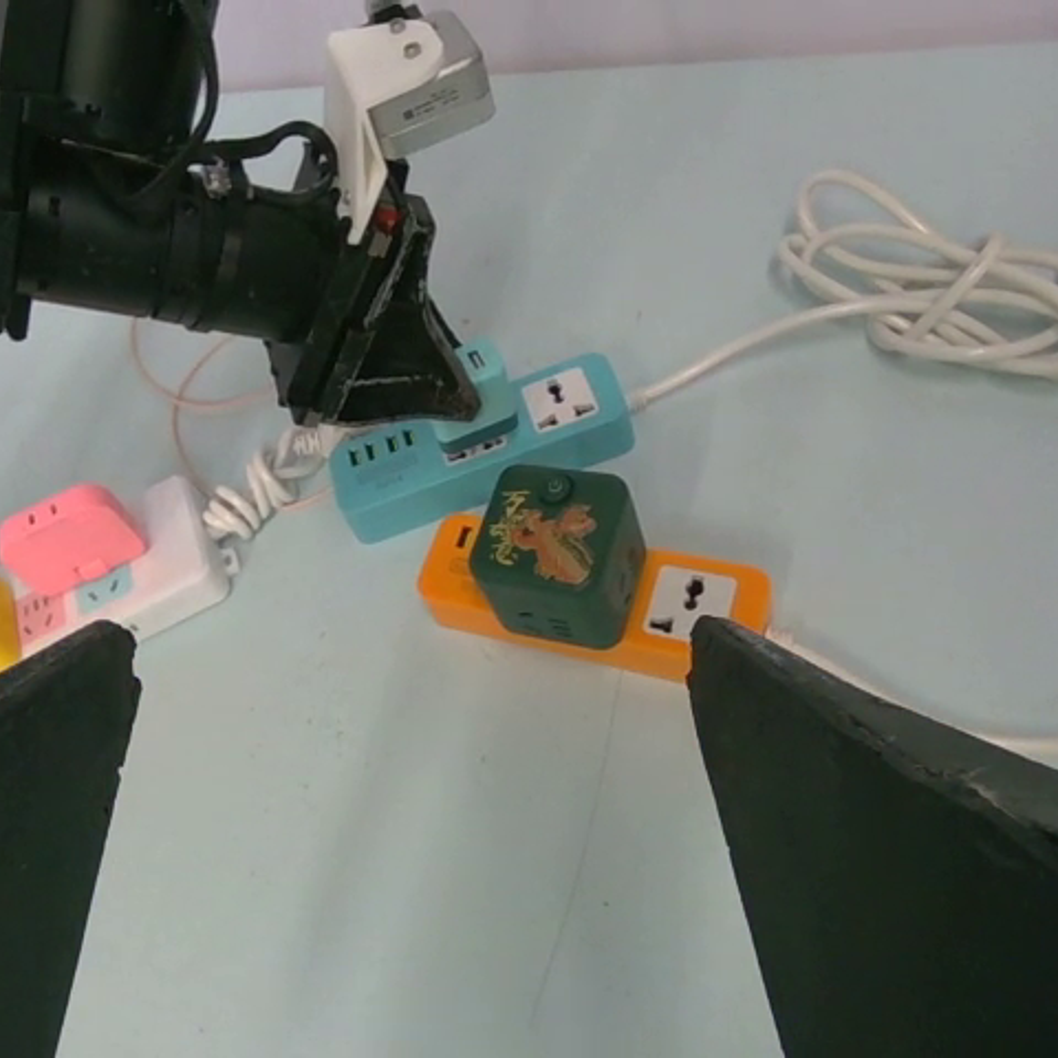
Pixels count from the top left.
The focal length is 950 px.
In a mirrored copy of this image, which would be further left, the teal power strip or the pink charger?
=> the teal power strip
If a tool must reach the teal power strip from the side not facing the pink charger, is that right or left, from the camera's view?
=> right
